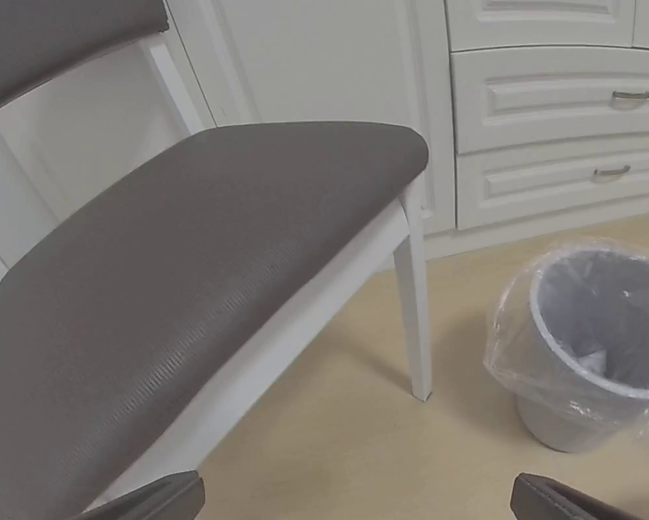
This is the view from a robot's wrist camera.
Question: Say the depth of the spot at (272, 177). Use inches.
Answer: ~10.2 in.

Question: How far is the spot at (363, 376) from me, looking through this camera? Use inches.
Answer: ~23.6 in.

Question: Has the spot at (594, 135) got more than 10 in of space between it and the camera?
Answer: Yes.

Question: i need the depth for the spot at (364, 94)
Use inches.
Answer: ~21.5 in.

